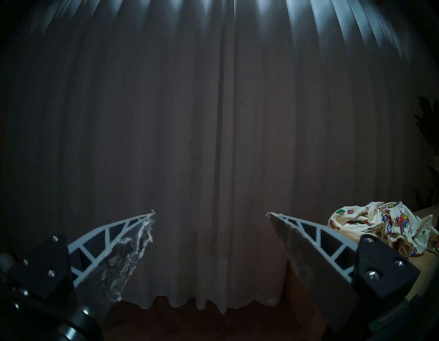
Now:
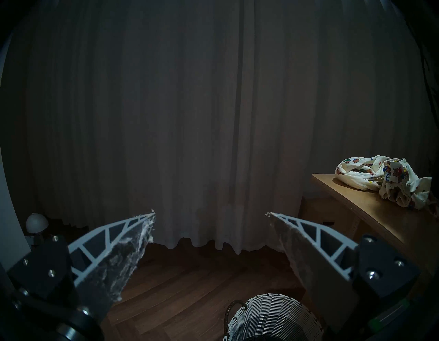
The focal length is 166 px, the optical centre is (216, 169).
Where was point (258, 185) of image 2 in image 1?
[242, 234]
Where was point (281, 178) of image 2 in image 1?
[266, 225]
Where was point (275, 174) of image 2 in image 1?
[260, 220]
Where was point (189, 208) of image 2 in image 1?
[165, 262]
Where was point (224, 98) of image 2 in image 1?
[204, 143]
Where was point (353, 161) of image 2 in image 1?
[347, 212]
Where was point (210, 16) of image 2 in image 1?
[192, 63]
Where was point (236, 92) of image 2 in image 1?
[216, 137]
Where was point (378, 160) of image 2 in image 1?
[372, 207]
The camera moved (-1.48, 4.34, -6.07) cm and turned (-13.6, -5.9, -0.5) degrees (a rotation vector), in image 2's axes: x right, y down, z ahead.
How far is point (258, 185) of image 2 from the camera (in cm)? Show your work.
Match in image 1: (242, 234)
Lens distortion: small
With the camera's turn undone = (242, 234) rotated by (13.6, 5.9, 0.5) degrees = (257, 193)
Parallax in y = 193 - 185 = 8 px, too small to triangulate
Depth ≈ 105.2 cm
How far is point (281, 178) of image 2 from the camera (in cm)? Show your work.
Match in image 1: (266, 225)
Lens distortion: small
With the camera's turn undone = (266, 225) rotated by (13.6, 5.9, 0.5) degrees = (282, 185)
Parallax in y = 185 - 178 = 7 px, too small to triangulate
Depth ≈ 105.0 cm
